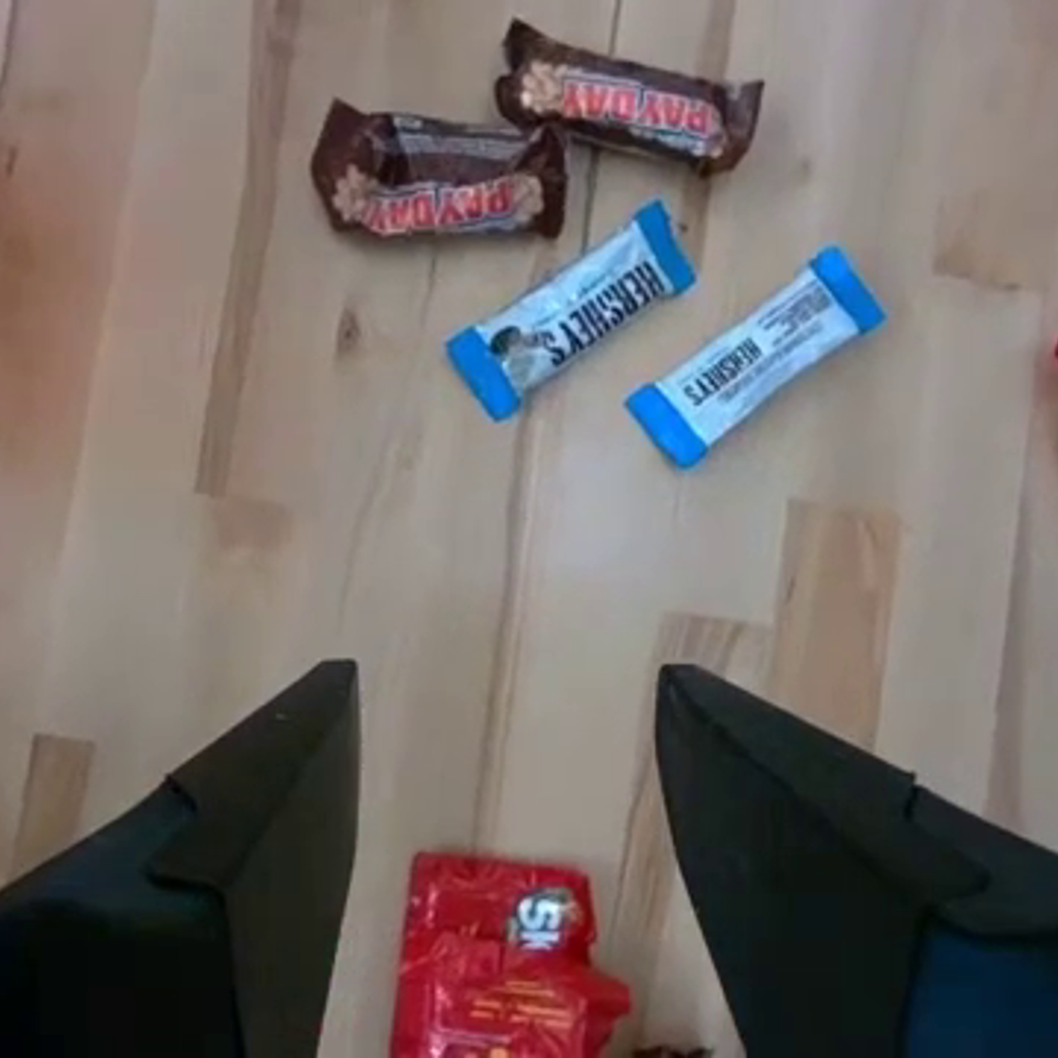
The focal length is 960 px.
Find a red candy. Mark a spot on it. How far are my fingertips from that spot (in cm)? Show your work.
Where the fingertips would meet: pixel (514, 704), depth: about 11.0 cm
Red candy: pixel (489, 956), depth: about 33.2 cm
Ahead = object depth - fingertip depth = 33.2 - 11.0 = 22.2 cm
Right of the fingertips: about 1.2 cm
Down from the fingertips: about 12.7 cm
Distance = sqrt(ahead^2 + right^2 + down^2) = sqrt(22.2^2 + 1.2^2 + 12.7^2) = 25.6 cm
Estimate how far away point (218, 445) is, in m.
0.354
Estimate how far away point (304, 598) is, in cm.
35.1
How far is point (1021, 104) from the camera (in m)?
0.362
